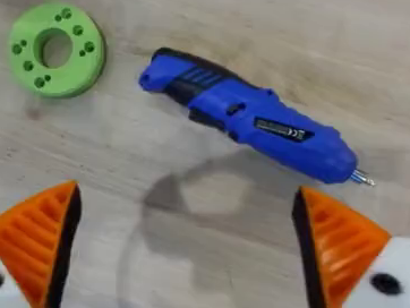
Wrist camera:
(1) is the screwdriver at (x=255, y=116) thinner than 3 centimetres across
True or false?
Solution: false
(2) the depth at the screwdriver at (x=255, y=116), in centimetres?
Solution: 35.2
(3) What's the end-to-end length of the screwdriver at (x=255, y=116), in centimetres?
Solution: 20.0
